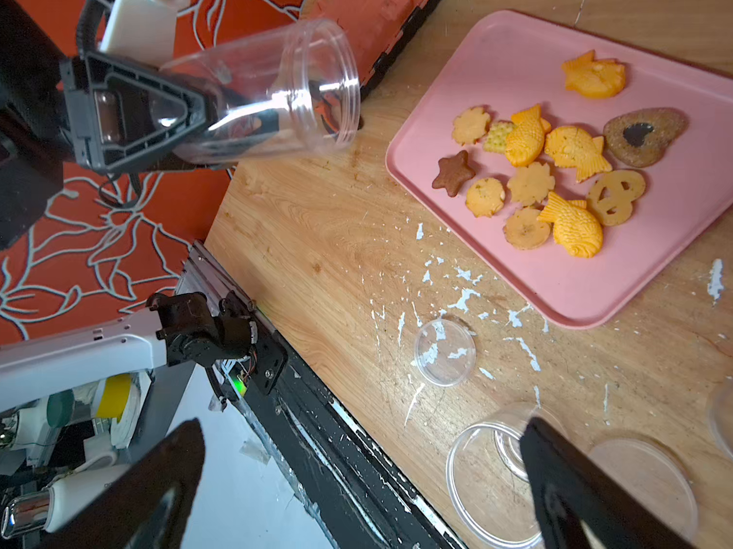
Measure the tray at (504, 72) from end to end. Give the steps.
Actual span ≈ 31.9 cm
Endpoints: (471, 29), (695, 237)
Span in the image = √((695 − 471)² + (237 − 29)²) = 306 px
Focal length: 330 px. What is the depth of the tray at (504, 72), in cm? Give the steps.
Depth = focal length × actual span / span in the image = 330 × 31.9 / 306 = 34.4 cm
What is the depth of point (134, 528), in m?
0.069
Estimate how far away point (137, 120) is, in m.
0.212
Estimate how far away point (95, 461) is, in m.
0.706
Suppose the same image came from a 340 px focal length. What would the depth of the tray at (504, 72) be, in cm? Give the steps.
Depth = focal length × actual span / span in the image = 340 × 31.9 / 306 = 35.4 cm
